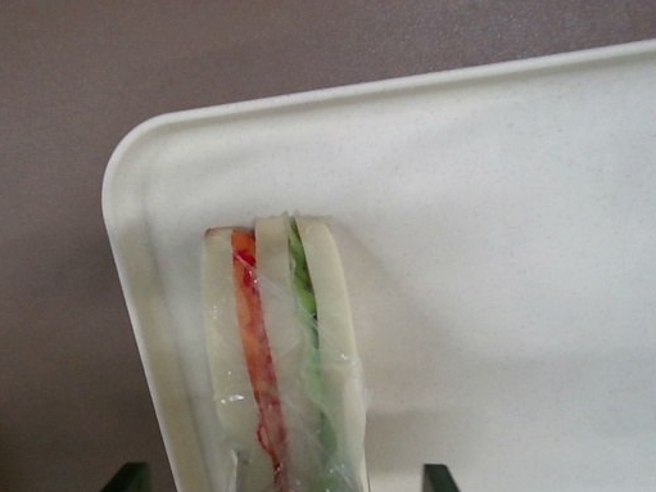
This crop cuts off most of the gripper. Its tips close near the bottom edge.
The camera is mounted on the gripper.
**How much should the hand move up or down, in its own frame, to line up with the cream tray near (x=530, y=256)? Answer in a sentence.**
To line the gripper up with the cream tray near (x=530, y=256) in its own frame, it must move 0.070 m up.

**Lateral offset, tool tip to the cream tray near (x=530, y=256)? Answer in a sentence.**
With respect to the gripper tips, the lateral displacement of the cream tray near (x=530, y=256) is 0.089 m right.

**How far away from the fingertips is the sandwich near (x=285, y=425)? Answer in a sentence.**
Distance from the claw tips to the sandwich near (x=285, y=425) is estimated at 0.017 m.

